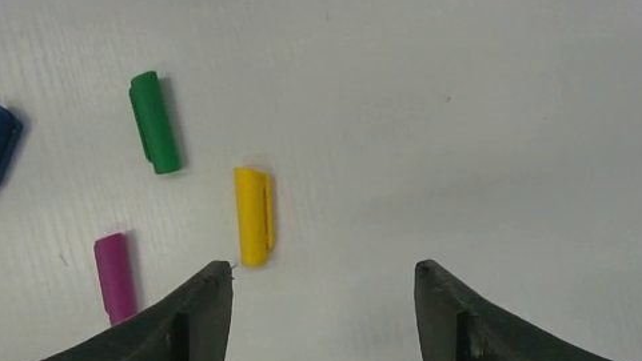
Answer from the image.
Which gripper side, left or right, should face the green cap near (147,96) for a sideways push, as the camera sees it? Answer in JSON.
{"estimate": "left"}

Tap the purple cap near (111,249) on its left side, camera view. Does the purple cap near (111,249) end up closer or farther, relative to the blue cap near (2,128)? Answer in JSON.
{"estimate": "farther"}

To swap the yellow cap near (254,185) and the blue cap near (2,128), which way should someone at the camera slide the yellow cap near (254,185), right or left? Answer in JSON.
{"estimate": "left"}

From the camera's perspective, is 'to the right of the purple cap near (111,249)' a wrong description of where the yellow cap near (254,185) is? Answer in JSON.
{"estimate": "no"}

